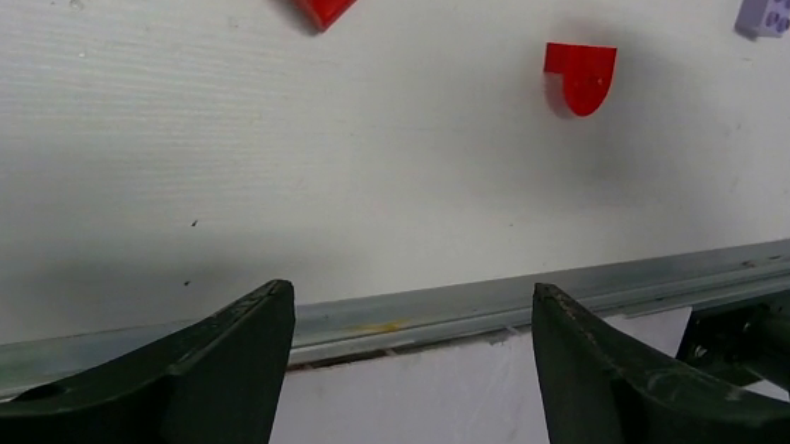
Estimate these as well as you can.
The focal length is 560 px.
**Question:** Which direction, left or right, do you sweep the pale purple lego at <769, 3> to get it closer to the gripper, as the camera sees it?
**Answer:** Left.

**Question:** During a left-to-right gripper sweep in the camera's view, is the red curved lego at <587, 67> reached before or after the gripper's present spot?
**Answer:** After.

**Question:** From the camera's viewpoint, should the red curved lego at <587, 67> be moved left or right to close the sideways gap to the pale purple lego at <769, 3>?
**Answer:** Right.

